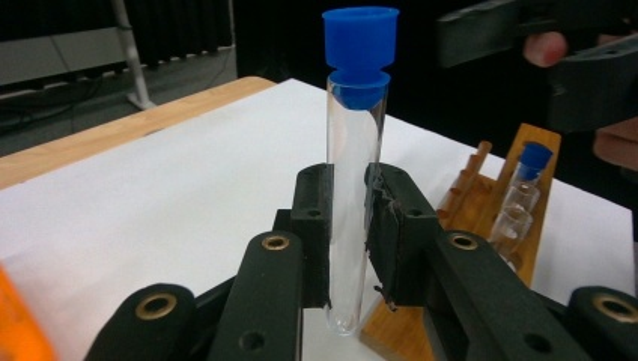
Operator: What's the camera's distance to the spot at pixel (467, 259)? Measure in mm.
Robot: 67mm
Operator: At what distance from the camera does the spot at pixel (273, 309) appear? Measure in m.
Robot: 0.055m
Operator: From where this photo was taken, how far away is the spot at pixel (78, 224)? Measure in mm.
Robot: 280mm
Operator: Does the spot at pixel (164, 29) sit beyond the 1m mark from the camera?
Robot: yes
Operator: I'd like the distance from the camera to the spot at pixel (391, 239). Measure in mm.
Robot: 79mm
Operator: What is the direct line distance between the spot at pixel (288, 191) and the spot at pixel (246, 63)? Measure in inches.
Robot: 50.6in
